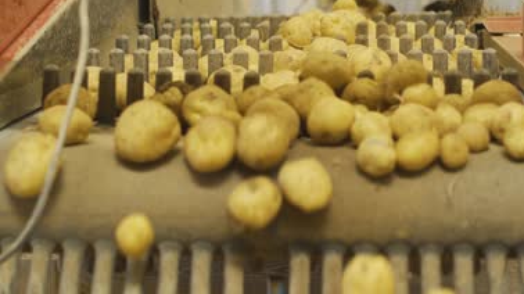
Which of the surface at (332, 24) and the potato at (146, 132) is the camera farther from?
the surface at (332, 24)

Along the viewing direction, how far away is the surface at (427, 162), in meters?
1.797 m

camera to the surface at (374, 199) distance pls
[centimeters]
179.7 cm

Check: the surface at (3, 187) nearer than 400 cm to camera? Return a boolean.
true

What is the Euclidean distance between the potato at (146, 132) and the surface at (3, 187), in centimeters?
19.0 cm

